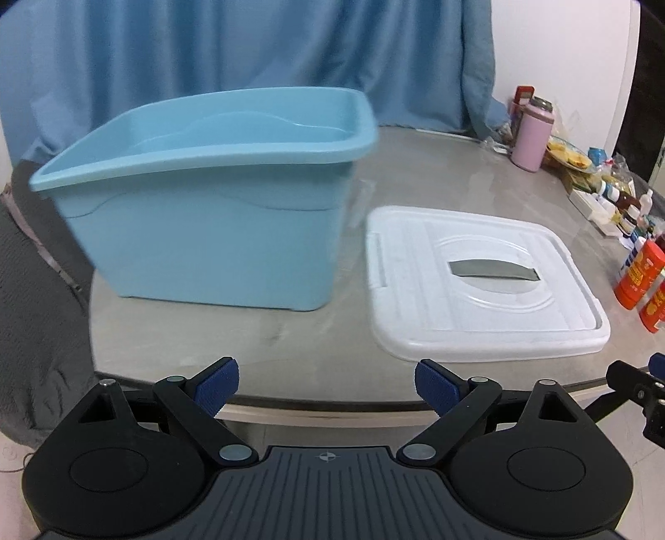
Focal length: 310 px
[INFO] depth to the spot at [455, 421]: 0.07 m.
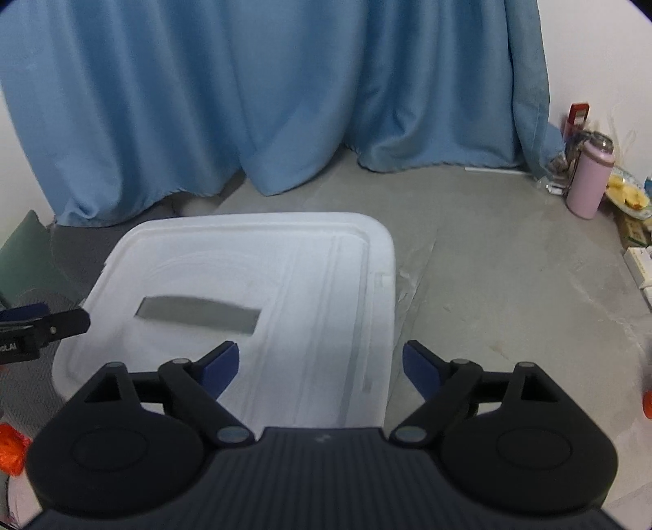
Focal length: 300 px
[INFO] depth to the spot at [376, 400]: 0.17 m.
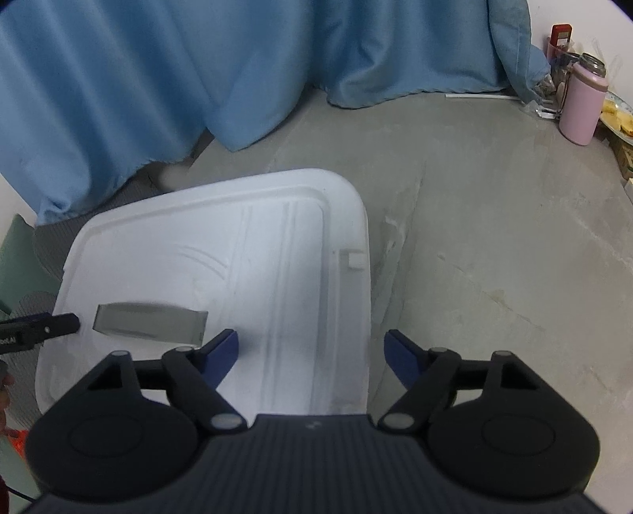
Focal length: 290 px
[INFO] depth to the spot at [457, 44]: 0.43 m.
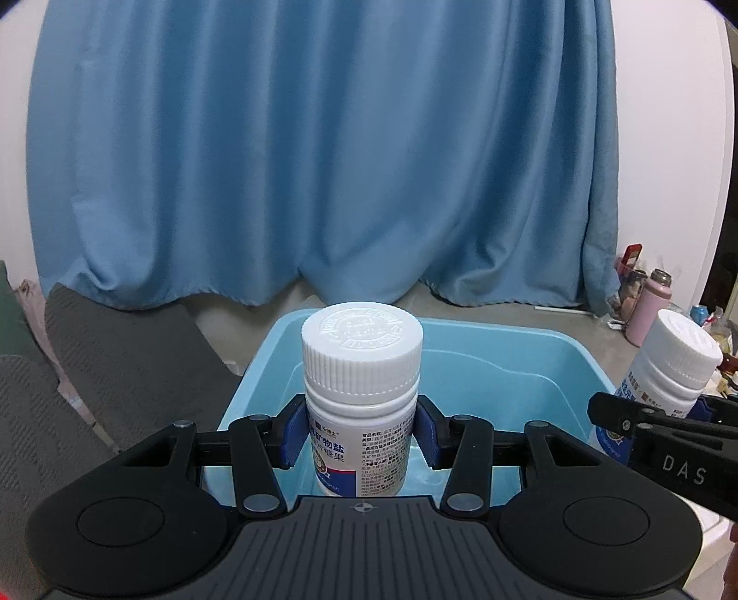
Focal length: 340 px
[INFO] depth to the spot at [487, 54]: 0.51 m.
